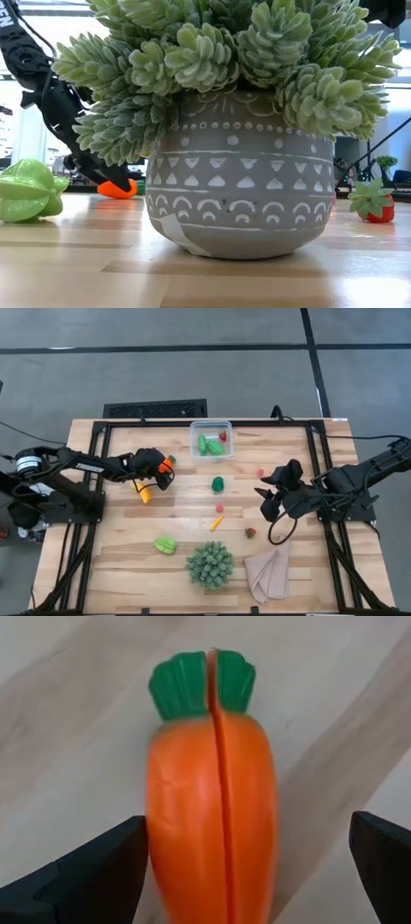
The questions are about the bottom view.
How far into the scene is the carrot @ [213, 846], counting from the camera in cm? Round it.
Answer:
9
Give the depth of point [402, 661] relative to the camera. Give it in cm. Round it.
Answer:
15
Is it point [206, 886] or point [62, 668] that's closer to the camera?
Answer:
point [206, 886]
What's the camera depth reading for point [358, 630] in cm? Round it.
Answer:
15
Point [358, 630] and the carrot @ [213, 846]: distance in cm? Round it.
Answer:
12
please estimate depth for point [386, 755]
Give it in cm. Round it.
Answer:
13
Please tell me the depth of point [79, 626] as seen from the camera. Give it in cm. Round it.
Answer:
15
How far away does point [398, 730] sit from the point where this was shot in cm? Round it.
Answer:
14
